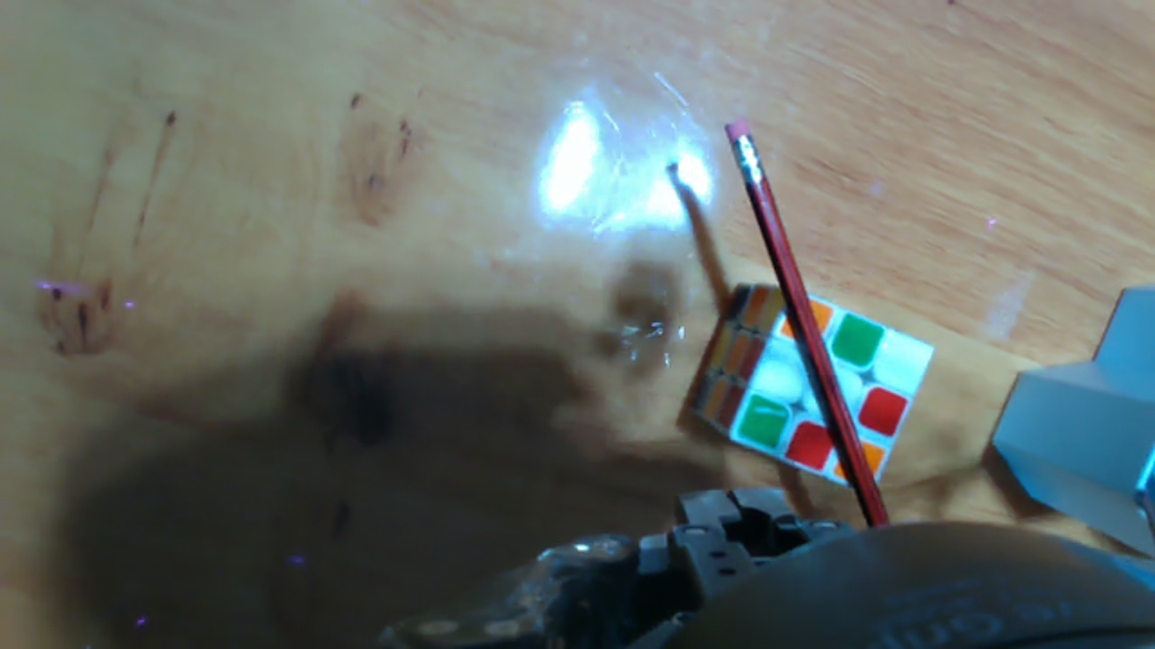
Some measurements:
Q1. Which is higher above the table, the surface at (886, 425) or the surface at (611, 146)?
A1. The surface at (886, 425)

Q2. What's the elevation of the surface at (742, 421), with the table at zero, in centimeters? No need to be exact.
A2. 6 centimetres

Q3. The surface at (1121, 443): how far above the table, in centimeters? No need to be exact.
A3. 7 centimetres

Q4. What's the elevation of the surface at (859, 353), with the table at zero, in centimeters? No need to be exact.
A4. 6 centimetres

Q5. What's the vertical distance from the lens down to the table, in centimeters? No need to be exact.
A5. 32 centimetres

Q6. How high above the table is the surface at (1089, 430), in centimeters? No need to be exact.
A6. 5 centimetres

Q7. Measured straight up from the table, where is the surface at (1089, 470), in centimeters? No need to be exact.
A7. 6 centimetres

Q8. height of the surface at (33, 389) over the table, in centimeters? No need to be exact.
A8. 0 centimetres

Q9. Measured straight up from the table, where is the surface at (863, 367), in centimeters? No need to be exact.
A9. 6 centimetres

